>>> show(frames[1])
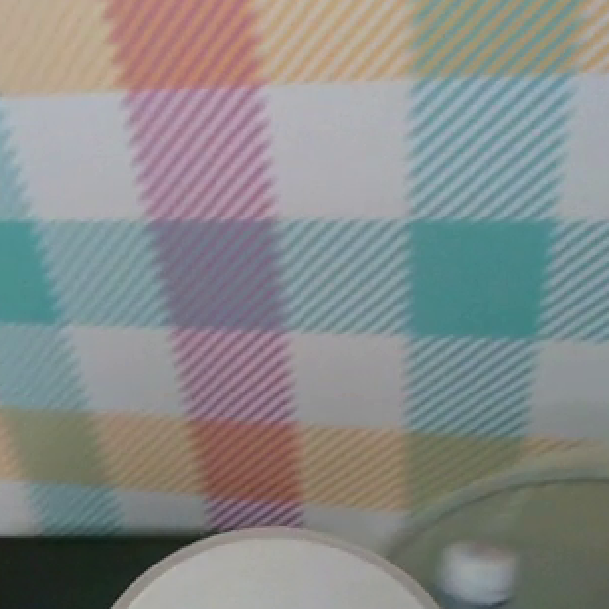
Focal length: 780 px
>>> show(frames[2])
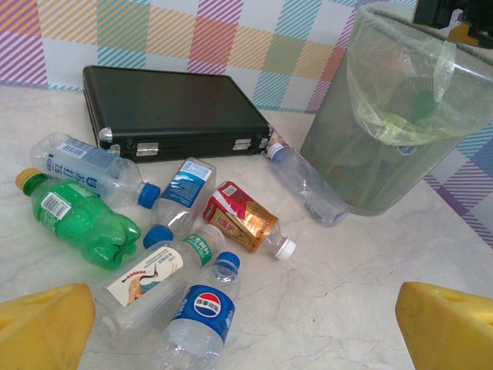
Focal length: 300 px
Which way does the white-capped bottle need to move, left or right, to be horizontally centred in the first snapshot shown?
left
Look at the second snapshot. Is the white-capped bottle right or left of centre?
left
